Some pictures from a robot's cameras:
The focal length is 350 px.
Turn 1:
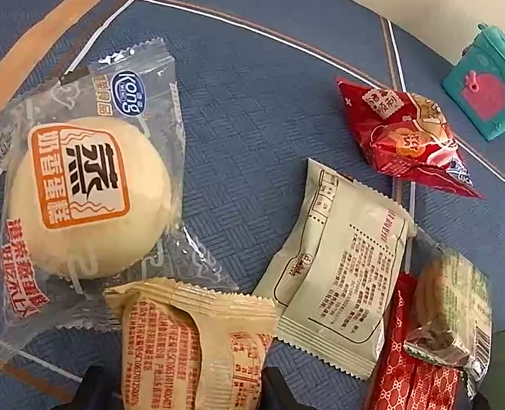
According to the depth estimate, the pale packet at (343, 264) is 13.8 cm from the camera.
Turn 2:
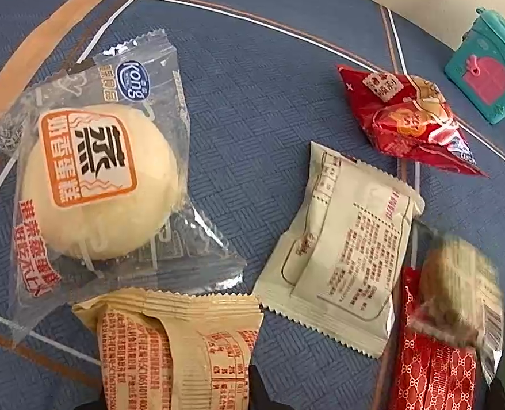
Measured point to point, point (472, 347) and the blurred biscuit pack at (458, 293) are 2.7 cm apart.
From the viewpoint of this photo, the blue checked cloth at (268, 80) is 19.4 cm away.
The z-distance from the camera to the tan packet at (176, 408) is 7.3 cm.
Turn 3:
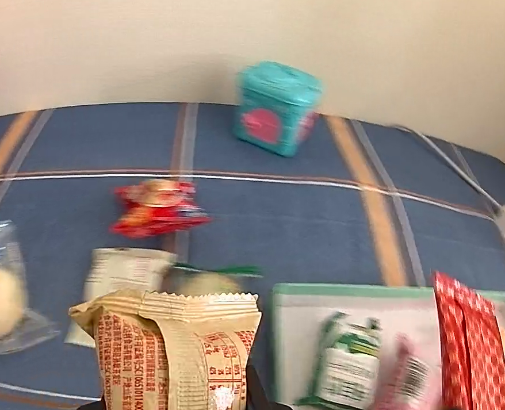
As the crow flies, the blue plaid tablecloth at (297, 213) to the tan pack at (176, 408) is 28.3 cm.
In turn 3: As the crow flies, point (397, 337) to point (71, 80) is 48.5 cm.
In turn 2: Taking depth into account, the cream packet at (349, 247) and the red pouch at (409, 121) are 6.8 cm apart.
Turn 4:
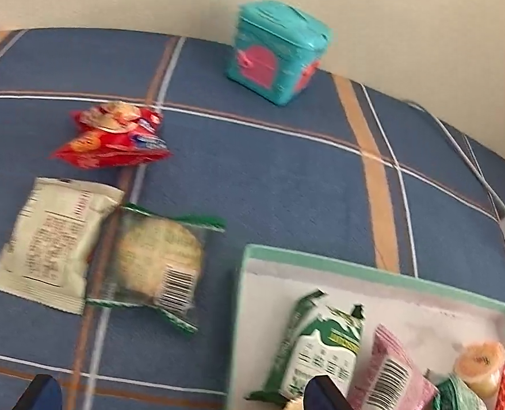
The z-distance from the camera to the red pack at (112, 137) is 20.7 cm.
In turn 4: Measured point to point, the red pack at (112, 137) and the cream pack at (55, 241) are 7.4 cm apart.
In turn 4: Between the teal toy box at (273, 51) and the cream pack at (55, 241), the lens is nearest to the cream pack.
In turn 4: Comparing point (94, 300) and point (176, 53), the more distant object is point (176, 53).
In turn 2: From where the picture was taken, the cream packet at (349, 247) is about 14.0 cm away.
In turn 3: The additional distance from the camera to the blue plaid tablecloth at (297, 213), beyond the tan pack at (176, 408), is 27.3 cm.
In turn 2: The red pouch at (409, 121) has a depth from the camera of 15.1 cm.
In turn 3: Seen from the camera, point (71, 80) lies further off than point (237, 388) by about 33.2 cm.
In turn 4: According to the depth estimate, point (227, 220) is 24.5 cm from the camera.
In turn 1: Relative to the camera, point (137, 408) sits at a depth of 7.6 cm.
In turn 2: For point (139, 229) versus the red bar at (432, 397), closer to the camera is point (139, 229).
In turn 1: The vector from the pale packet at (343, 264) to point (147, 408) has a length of 9.3 cm.
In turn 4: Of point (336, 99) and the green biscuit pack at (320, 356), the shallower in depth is the green biscuit pack at (320, 356).
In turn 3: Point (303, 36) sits 42.7 cm from the camera.
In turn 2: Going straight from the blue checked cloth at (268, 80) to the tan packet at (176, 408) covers 17.2 cm.
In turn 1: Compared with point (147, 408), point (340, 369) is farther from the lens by 5.9 cm.
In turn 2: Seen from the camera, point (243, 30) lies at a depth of 21.3 cm.
